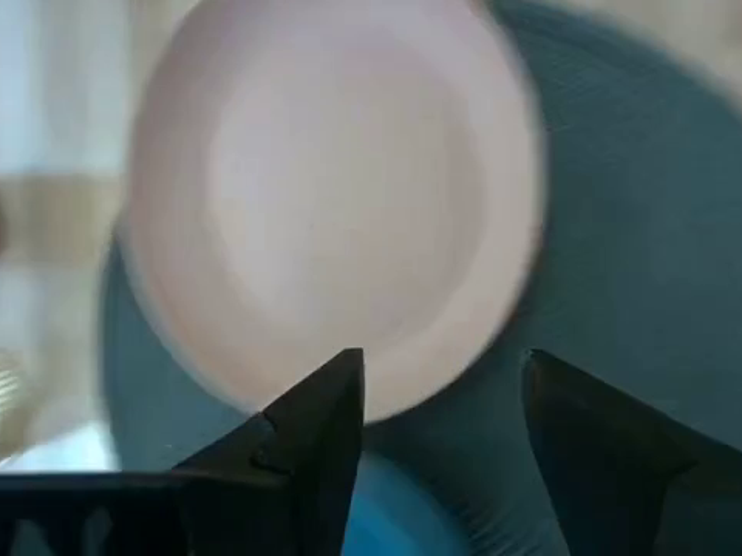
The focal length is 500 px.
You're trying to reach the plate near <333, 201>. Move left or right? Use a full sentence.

The plate near <333, 201> is positioned to the gripper's left.

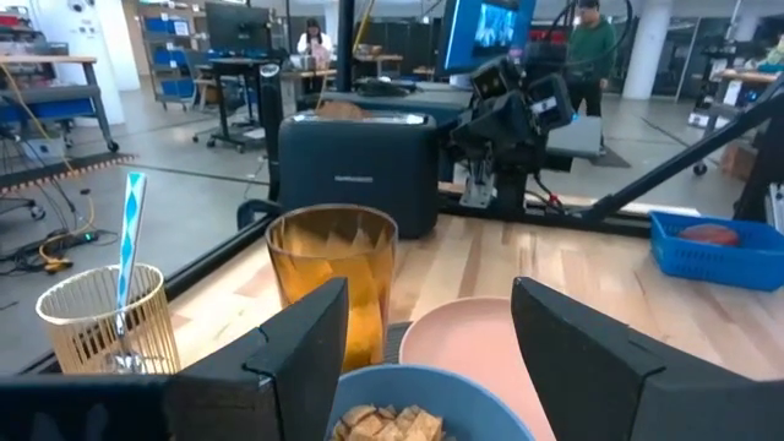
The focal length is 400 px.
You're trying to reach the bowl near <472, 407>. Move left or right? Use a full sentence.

The bowl near <472, 407> is positioned to the gripper's right.

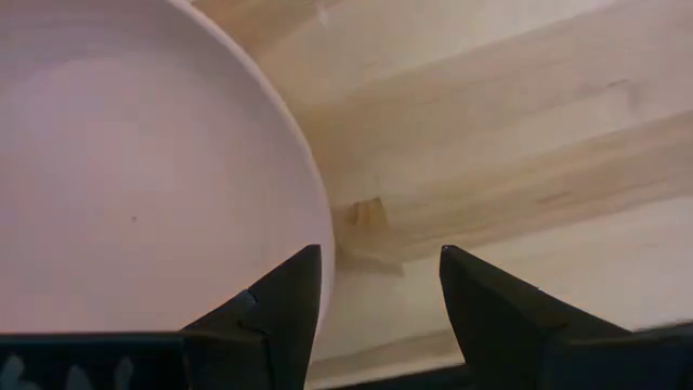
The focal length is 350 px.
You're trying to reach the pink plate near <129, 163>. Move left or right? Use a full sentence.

The pink plate near <129, 163> is positioned to the gripper's left.

